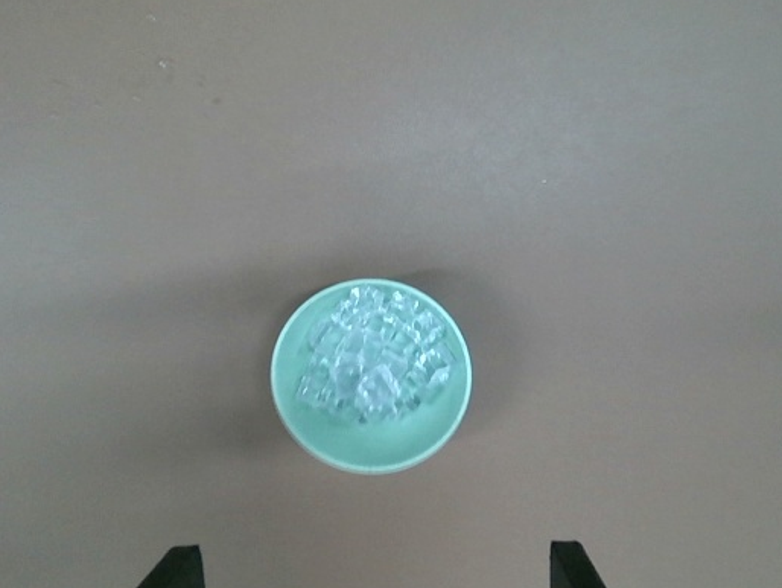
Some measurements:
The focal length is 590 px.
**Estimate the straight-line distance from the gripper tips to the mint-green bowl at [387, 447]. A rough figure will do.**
Roughly 259 millimetres.

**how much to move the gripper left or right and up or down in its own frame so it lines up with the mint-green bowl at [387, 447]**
7 millimetres to the left, 47 millimetres down.

